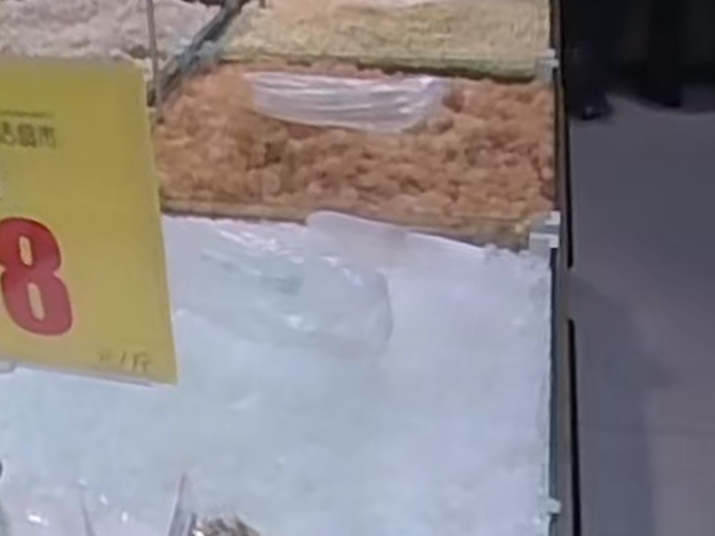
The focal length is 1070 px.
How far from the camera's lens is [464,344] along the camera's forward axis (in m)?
1.26

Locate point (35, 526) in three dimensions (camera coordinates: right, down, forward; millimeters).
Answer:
(-245, 198, 801)

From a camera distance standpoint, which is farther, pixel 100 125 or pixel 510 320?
pixel 510 320

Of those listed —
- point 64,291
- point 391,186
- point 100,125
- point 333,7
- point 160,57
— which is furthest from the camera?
point 333,7

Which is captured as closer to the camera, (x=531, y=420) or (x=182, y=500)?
(x=182, y=500)

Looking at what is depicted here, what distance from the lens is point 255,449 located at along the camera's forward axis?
1.04m

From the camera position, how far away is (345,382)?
1124 millimetres

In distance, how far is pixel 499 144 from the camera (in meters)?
1.90

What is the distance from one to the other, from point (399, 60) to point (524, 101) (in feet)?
0.88

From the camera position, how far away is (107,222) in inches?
24.25

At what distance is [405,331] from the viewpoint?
1229 millimetres

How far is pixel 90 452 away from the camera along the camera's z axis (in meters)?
1.02

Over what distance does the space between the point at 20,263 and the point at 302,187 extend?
3.434 ft

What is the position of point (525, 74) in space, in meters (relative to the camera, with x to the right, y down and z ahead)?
(0.353, -0.410, 2.299)

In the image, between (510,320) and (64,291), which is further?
(510,320)

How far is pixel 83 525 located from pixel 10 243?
0.25 metres

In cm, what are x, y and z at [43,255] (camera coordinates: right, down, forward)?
(-19.1, -0.7, 63.6)

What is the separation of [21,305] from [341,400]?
49.3 cm

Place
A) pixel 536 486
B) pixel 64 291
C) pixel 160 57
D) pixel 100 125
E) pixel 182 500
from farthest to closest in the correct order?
1. pixel 160 57
2. pixel 536 486
3. pixel 182 500
4. pixel 64 291
5. pixel 100 125

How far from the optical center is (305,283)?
1127 mm

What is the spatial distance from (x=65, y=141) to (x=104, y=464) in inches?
19.72

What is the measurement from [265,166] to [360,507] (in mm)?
813

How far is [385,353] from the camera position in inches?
45.00
